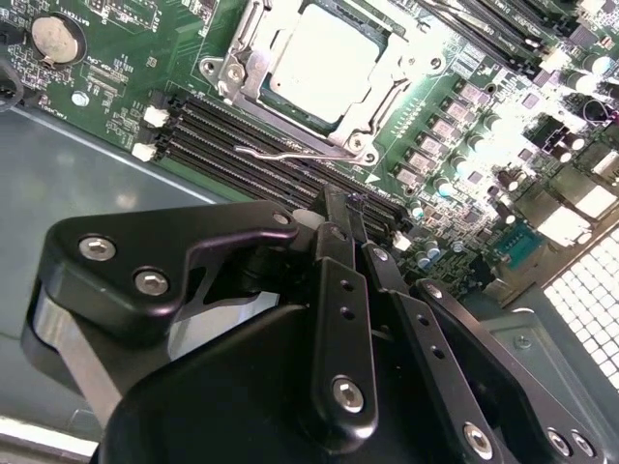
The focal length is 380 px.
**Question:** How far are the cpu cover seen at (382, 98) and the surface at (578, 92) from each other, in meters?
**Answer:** Approximately 0.095 meters.

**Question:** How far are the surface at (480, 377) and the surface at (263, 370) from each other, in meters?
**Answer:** Approximately 0.060 meters.

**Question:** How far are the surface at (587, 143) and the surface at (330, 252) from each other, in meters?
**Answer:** Approximately 0.178 meters.

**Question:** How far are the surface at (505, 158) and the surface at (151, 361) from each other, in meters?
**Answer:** Approximately 0.205 meters.

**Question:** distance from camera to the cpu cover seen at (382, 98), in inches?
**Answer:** 7.3 inches or so.

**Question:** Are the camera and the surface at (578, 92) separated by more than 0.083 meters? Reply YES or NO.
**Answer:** YES.

